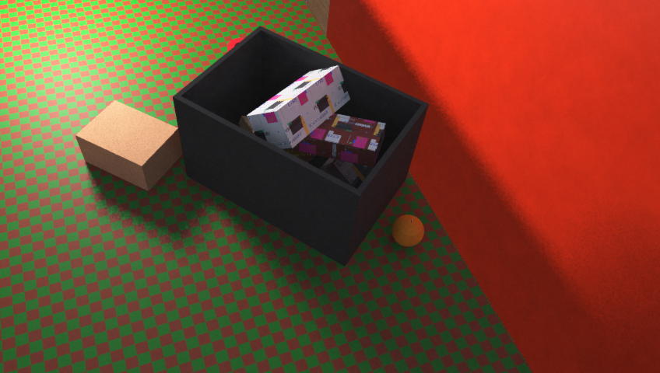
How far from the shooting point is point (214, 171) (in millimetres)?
1084

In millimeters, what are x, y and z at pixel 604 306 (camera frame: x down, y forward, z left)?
(261, 1219, -595)

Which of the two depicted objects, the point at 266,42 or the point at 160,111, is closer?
the point at 266,42

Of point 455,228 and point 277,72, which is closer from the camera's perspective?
point 277,72

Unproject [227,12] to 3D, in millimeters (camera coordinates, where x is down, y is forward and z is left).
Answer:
(-471, 1516, 276)

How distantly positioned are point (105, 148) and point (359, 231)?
515 millimetres

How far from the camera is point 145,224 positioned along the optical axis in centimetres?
107.7

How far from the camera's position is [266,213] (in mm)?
1083

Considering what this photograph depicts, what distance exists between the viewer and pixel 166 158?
44.92 inches

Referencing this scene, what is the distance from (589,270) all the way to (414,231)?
0.458 meters

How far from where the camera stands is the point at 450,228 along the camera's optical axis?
1782 millimetres

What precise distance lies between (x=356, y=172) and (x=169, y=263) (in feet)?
1.307

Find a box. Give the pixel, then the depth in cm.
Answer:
(130, 144), 109.6 cm

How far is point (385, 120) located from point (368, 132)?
9.7 centimetres

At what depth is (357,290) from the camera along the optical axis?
3.378 feet

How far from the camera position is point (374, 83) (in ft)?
3.468

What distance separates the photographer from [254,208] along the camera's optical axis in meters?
1.096
